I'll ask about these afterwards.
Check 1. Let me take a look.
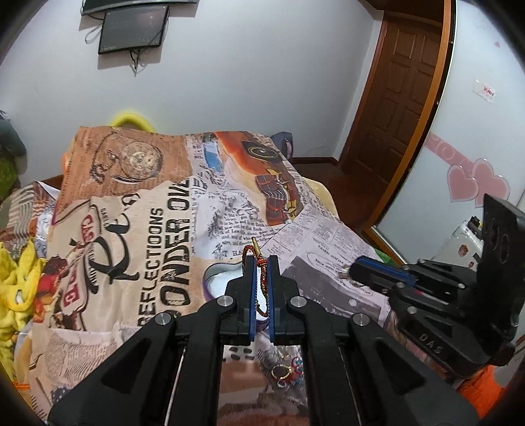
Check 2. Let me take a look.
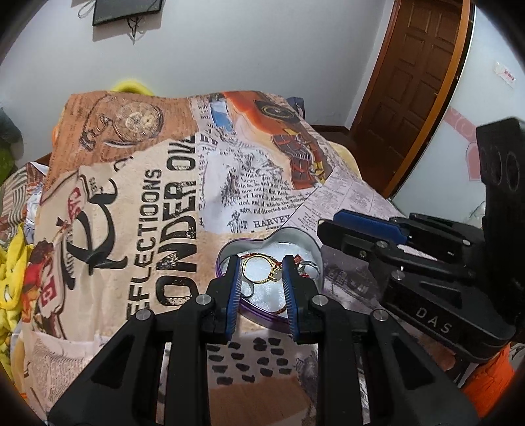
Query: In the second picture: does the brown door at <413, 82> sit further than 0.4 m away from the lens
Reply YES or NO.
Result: YES
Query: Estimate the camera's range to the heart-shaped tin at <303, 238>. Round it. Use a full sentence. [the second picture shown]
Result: The camera is separated from the heart-shaped tin at <303, 238> by 0.20 m.
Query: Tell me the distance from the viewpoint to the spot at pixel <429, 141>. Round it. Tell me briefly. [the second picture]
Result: The depth of the spot at pixel <429, 141> is 0.81 m.
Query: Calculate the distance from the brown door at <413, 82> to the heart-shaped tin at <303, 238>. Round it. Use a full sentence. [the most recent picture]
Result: distance from the brown door at <413, 82> to the heart-shaped tin at <303, 238> is roughly 1.93 m
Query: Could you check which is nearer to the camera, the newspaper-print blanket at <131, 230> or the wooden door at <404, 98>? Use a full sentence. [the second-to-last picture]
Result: Depth-wise, of the newspaper-print blanket at <131, 230> and the wooden door at <404, 98>, the nearer is the newspaper-print blanket.
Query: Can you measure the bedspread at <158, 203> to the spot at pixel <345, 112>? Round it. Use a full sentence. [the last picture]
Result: The bedspread at <158, 203> and the spot at pixel <345, 112> are 2.20 m apart.
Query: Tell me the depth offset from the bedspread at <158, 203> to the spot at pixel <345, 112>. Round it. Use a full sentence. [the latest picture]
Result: The depth of the spot at pixel <345, 112> minus the depth of the bedspread at <158, 203> comes out to 1.65 m.
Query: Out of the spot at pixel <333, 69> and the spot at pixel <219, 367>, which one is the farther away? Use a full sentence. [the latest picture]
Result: Seen from the camera, of the spot at pixel <333, 69> and the spot at pixel <219, 367> the further one is the spot at pixel <333, 69>.
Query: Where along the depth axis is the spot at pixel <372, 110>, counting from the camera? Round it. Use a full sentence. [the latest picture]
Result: By my estimate, the spot at pixel <372, 110> is 1.62 m from the camera.
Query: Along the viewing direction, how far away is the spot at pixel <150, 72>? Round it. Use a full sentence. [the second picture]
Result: Looking through the camera, the spot at pixel <150, 72> is about 0.84 m away.
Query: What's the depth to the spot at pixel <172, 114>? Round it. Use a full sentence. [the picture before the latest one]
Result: The z-distance from the camera to the spot at pixel <172, 114> is 1.14 m.
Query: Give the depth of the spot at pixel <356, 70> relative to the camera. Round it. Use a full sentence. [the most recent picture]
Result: The photo places the spot at pixel <356, 70> at a depth of 1.46 m.
